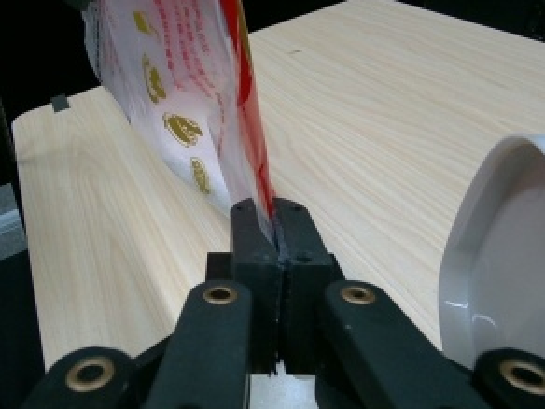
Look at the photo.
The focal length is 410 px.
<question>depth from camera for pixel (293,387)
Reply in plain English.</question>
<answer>Pixel (293,387) has a depth from the camera of 8.9 inches.</answer>
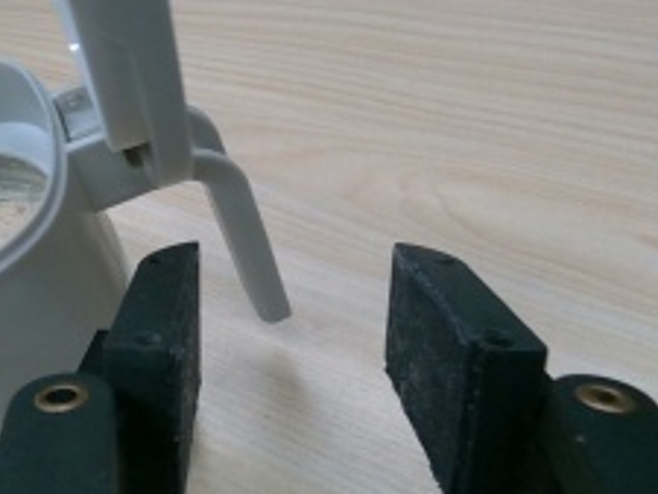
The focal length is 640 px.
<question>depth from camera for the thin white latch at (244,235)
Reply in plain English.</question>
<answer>The thin white latch at (244,235) has a depth from the camera of 6.1 inches.</answer>
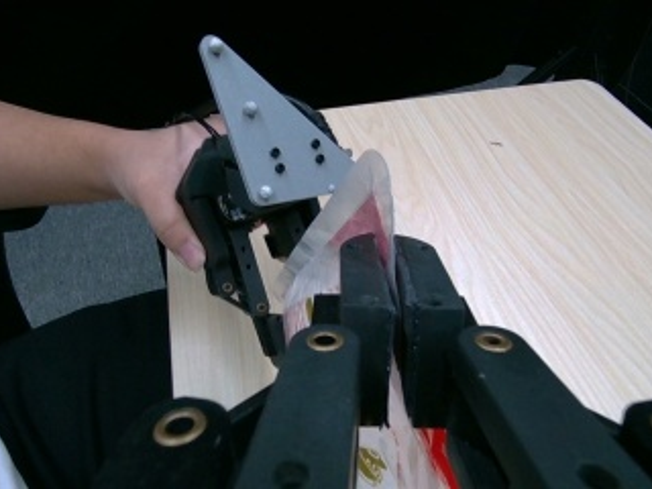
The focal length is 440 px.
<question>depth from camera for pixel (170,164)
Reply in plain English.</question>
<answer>Pixel (170,164) has a depth from the camera of 10.0 inches.</answer>
